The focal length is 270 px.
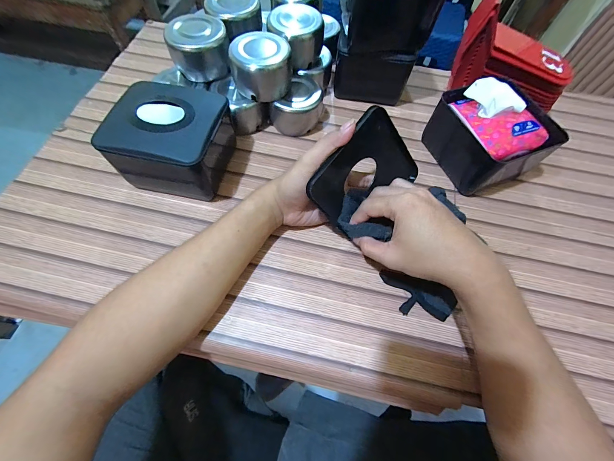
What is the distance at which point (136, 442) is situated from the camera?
367 millimetres

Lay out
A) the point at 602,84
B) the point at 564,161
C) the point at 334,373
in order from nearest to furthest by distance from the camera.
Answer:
the point at 334,373
the point at 564,161
the point at 602,84

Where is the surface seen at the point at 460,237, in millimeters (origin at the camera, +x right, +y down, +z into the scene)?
(139, 6, 246)

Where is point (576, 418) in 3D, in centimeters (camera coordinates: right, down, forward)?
(21.8, 15.2, 21.8)

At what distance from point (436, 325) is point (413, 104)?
361 mm

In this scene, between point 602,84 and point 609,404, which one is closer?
point 609,404

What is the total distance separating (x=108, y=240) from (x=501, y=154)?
1.667 ft

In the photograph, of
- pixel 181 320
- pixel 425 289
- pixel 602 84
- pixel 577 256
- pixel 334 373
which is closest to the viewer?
pixel 181 320

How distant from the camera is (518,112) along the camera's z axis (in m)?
0.353

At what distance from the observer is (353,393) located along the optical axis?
0.315 metres

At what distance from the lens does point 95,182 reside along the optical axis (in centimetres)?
38.3

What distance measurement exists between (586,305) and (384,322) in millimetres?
254

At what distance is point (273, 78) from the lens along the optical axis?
366 mm

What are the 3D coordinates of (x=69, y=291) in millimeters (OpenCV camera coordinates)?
(-274, 70, 313)

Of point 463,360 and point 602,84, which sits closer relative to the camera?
point 463,360

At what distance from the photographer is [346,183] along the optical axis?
355mm

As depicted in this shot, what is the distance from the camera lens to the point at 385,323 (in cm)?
30.7

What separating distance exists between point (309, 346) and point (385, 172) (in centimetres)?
22.6

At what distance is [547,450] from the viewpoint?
8.54 inches

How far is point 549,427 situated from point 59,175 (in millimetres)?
614

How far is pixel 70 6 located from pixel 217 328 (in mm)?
1605

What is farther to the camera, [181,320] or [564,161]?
[564,161]

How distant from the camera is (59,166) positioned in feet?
1.272
